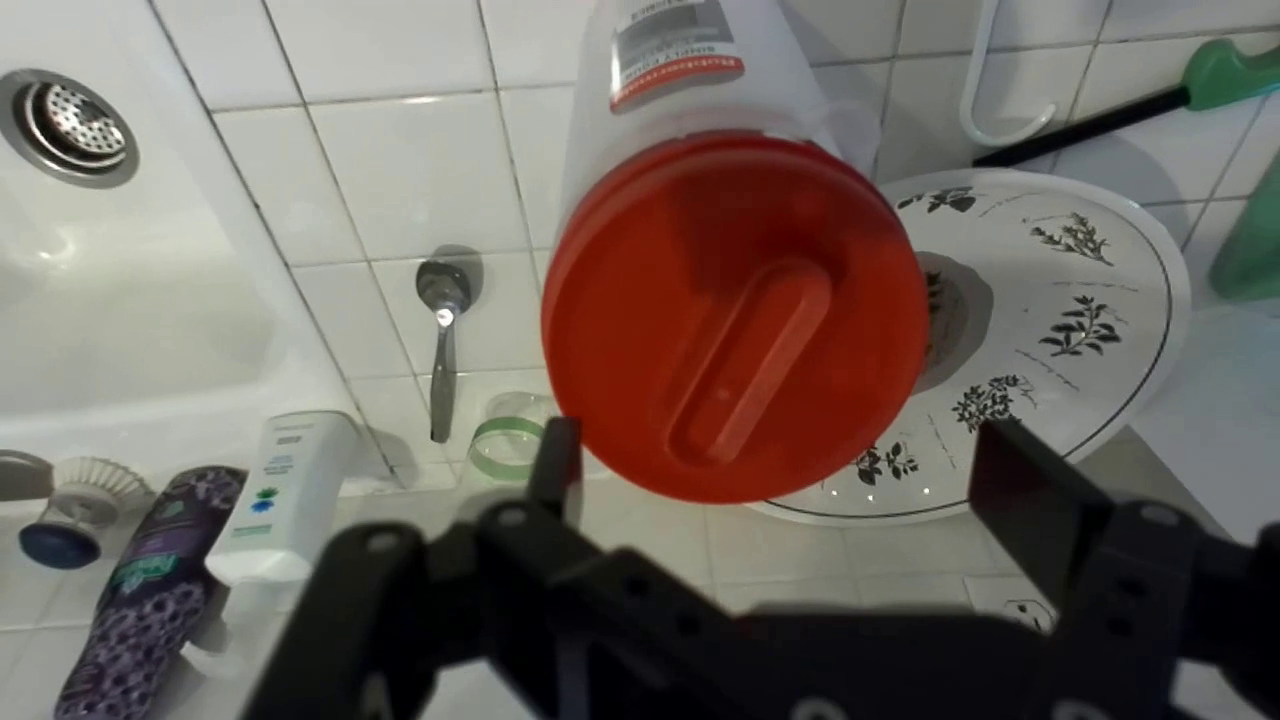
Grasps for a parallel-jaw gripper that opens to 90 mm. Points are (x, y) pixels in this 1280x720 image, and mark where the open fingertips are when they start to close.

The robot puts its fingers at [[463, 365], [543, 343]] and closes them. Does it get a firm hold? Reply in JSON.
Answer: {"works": false, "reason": "misses"}

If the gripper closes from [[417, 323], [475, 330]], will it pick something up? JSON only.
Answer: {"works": true}

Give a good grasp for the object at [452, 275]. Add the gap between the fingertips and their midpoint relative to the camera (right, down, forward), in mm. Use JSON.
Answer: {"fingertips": [[425, 329], [468, 332]], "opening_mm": 31, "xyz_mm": [-144, -22, 540]}

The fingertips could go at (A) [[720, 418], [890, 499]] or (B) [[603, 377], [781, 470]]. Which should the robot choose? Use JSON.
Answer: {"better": "B", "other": "finger_hits_object"}

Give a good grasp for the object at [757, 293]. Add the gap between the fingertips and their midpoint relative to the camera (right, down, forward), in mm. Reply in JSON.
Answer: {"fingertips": [[668, 465], [821, 223]], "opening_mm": 90, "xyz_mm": [28, -2, 216]}

